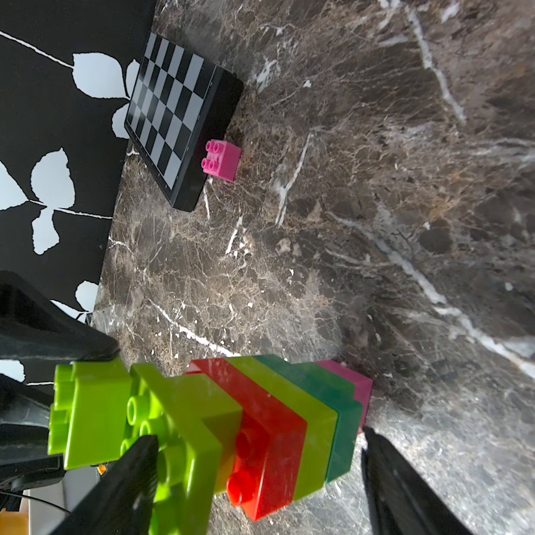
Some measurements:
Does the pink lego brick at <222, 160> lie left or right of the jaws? It's left for the pink lego brick at <222, 160>.
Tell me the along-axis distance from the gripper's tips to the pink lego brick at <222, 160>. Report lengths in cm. The pink lego brick at <222, 160>: 24cm.
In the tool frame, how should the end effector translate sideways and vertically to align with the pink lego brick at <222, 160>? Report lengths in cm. Go 4cm left and 5cm up.
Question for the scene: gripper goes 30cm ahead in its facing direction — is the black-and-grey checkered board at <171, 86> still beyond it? Yes
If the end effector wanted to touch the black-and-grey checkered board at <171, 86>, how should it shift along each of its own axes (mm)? Shift 113mm left, 118mm up and 372mm forward.
